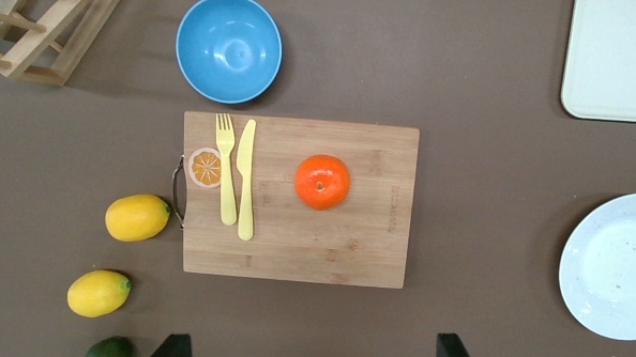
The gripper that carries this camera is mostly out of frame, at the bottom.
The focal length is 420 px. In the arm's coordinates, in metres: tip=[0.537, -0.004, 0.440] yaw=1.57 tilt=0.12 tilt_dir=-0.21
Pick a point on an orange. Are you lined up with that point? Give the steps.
Orange: pixel (322, 176)
Where the gripper would land: (341, 173)
Gap right in the picture ≈ -0.024 m
Gap up in the picture ≈ -0.002 m
Picture right, in the arm's axes = (cos(yaw), sin(yaw)) = (cos(1.57), sin(1.57)) = (0.001, 1.000)
Picture up, in the arm's axes = (-sin(yaw), cos(yaw)) = (-1.000, 0.001)
Move = gap right × picture right + gap up × picture up = -0.024 × (0.001, 1.000) + (-0.002) × (-1.000, 0.001) = (0.002, -0.024) m
New position = tip + move = (0.537, -0.004) + (0.002, -0.024) = (0.539, -0.028) m
Distance to move = √(0.002² + (-0.024)²) = 0.024 m
Lined up (within 0.02 m)? 0.024 ≥ 0.02, so no
